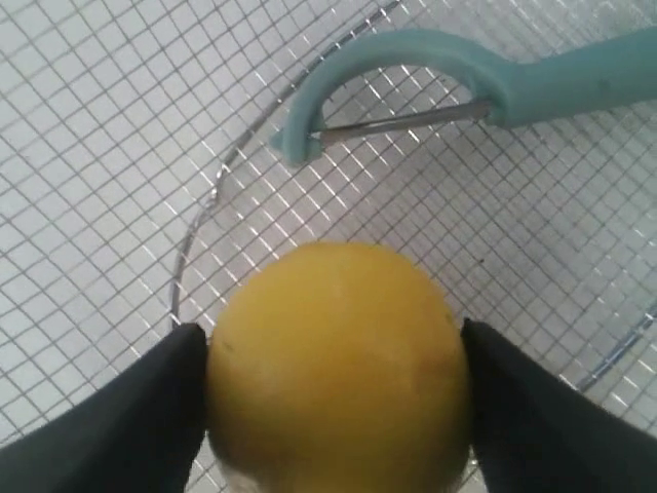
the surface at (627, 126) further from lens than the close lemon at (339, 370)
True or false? True.
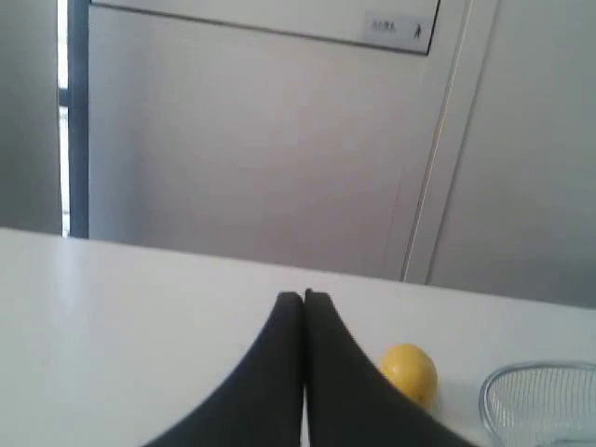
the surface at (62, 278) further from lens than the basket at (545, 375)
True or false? True.
